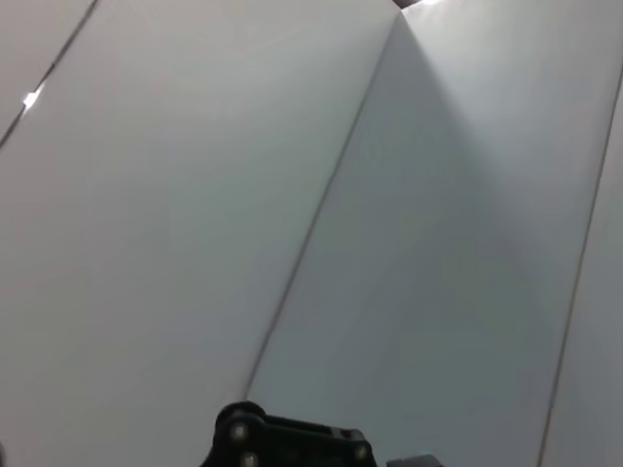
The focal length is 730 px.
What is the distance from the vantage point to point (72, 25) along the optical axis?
30.49 inches

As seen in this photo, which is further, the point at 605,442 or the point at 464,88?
the point at 464,88

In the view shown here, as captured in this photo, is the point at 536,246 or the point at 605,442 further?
the point at 536,246

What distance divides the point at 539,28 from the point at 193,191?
44.1 cm

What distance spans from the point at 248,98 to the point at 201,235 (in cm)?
19.1

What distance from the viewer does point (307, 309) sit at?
0.88m

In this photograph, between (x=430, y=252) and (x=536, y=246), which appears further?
(x=430, y=252)

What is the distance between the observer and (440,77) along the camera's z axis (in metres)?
0.94

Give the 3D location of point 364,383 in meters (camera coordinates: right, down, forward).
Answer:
(0.054, 0.153, 0.739)

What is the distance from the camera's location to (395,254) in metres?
0.82

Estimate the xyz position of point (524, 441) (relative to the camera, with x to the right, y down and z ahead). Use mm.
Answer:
(167, 163, 569)

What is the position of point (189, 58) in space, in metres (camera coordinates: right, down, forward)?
(-0.143, -0.207, 0.868)

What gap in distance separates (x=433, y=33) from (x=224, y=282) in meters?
0.46

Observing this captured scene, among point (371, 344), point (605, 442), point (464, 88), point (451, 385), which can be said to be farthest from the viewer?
point (464, 88)

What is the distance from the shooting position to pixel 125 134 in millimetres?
808

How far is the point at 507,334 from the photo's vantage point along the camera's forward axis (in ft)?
2.09

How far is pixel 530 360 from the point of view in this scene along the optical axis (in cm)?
60.5

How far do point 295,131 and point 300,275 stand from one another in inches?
7.46

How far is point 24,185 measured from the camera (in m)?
0.74

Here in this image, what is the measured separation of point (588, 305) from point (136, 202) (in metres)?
0.48

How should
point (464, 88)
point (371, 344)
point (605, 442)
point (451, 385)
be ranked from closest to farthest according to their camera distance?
point (605, 442), point (451, 385), point (371, 344), point (464, 88)

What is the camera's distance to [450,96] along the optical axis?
2.963 ft

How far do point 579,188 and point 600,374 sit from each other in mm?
189
